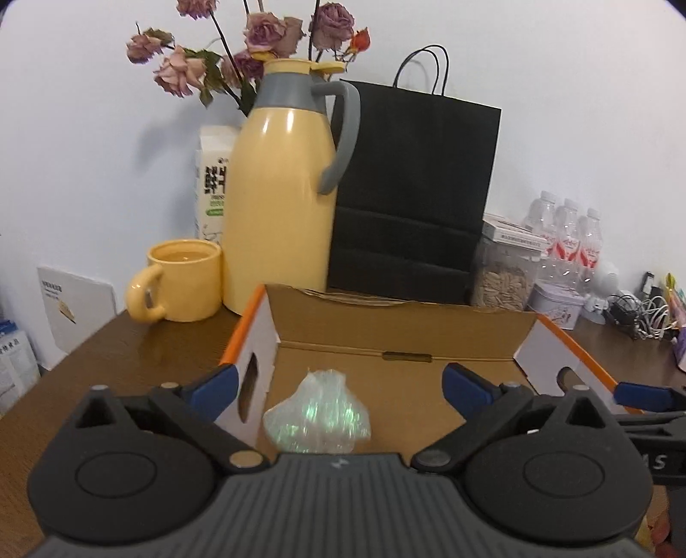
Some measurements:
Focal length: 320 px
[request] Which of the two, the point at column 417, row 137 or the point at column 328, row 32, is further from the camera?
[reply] point at column 417, row 137
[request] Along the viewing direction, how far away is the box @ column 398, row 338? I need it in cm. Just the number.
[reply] 33.9
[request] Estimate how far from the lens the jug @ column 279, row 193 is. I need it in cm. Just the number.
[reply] 32.6
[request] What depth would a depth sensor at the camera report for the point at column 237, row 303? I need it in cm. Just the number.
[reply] 37.6
